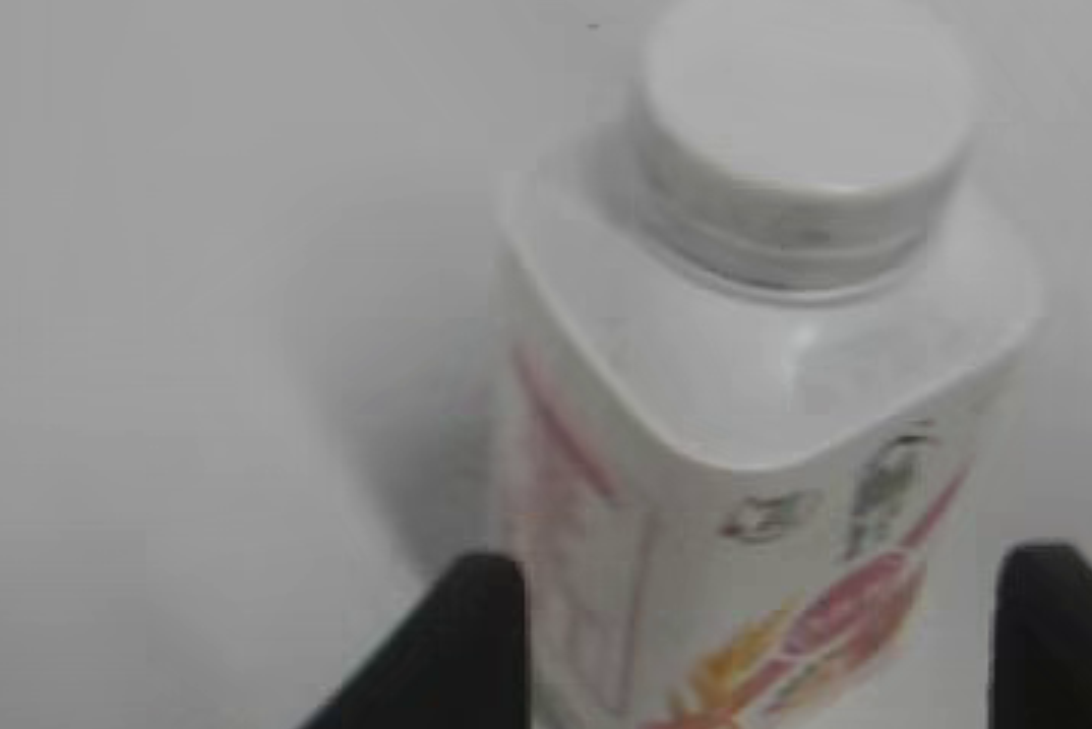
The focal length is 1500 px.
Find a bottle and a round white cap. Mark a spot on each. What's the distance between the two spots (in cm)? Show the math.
Bottle: at (776, 312), depth ≈ 16.4 cm
Round white cap: at (803, 114), depth ≈ 16.0 cm
Difference across the image ≈ 2.2 cm
Depth difference = 16.4 - 16.0 = 0.4 cm
Distance = √(difference across the image² + depth difference²) = √(2.2² + 0.4²) = 2.2 cm
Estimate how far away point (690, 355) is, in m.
0.165
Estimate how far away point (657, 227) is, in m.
0.167
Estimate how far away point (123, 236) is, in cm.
29.3
